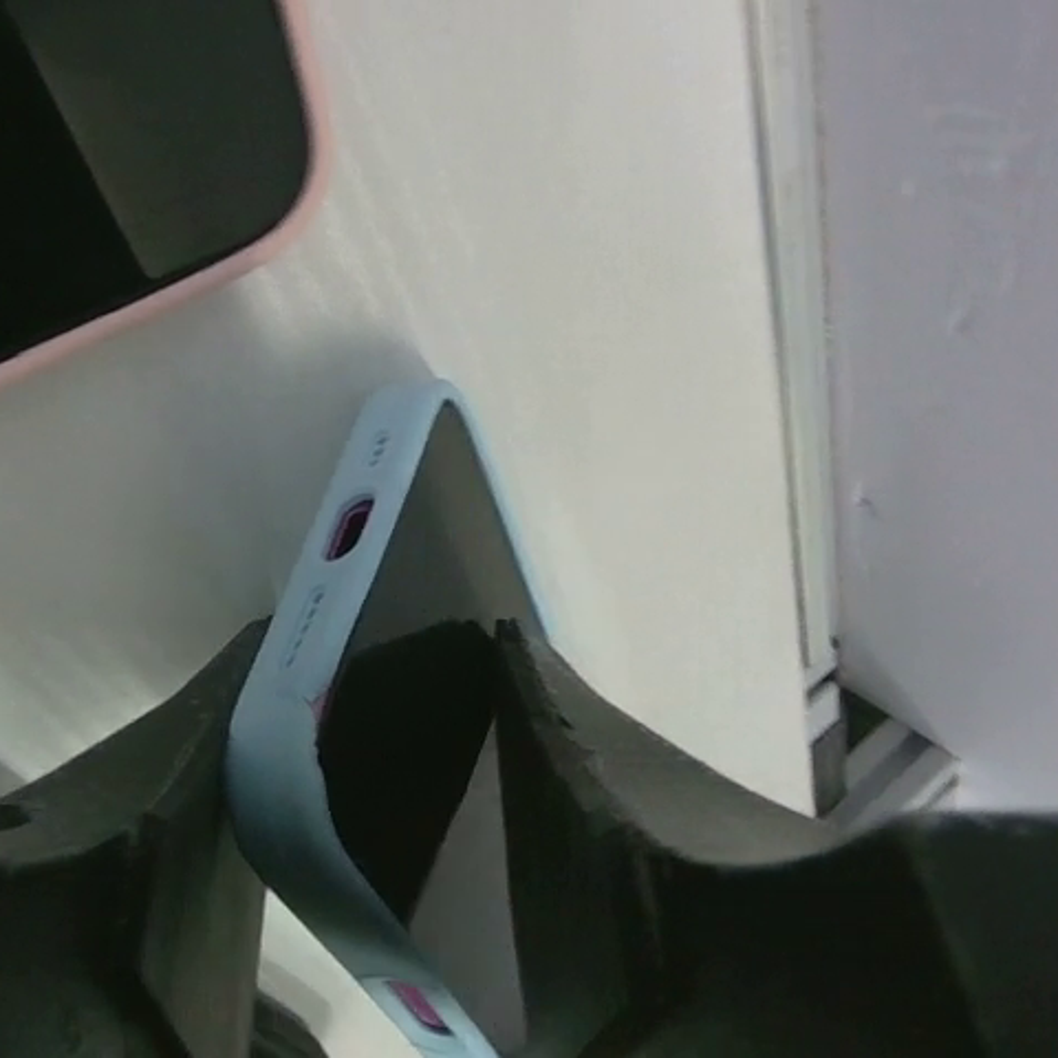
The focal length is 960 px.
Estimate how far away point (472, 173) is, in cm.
13.7
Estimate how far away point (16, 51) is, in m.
0.093
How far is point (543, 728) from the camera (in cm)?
9.8
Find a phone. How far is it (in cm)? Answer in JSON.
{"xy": [342, 776], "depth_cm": 10.1}
